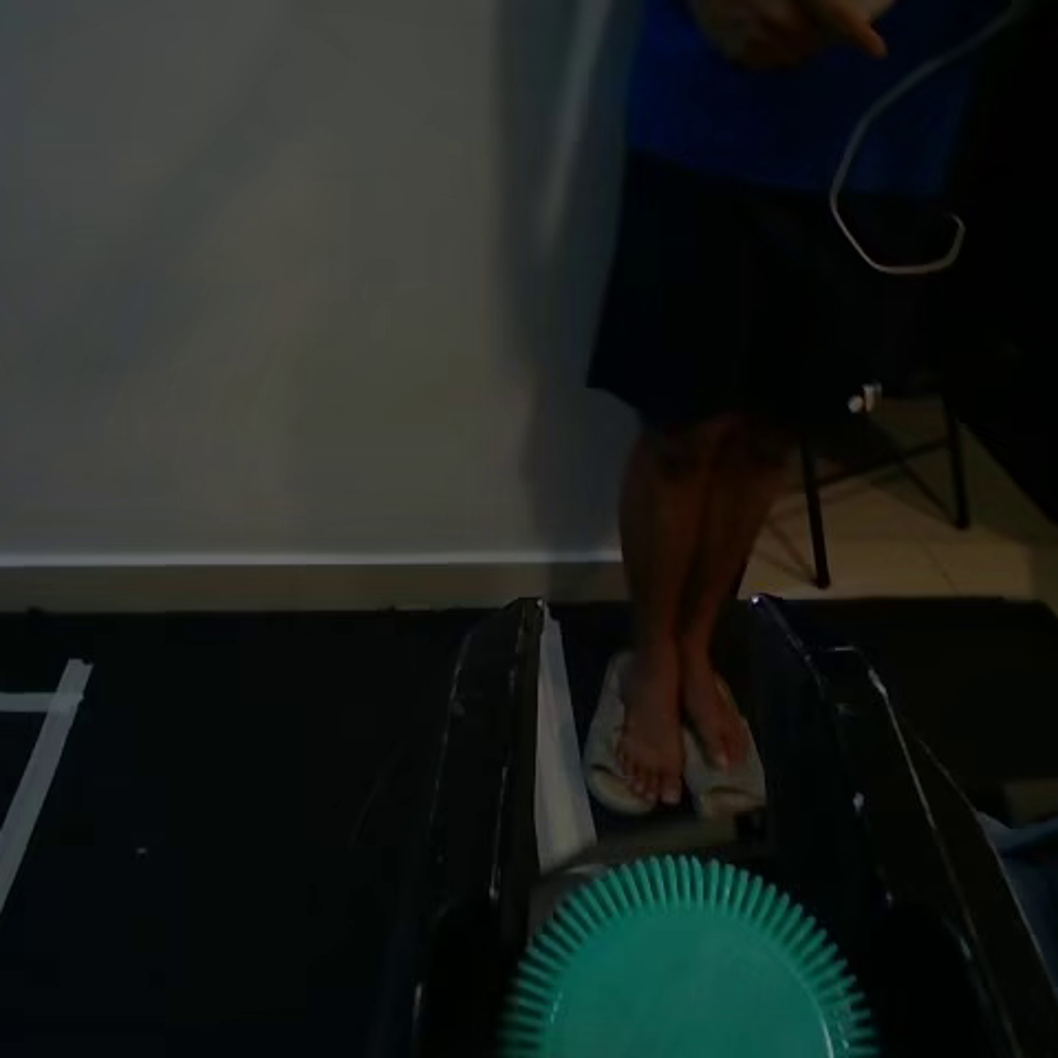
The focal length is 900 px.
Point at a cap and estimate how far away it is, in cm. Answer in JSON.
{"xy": [688, 968], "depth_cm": 6.8}
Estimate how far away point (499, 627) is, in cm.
9.1
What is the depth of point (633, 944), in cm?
6.9
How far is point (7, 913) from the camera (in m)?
0.995
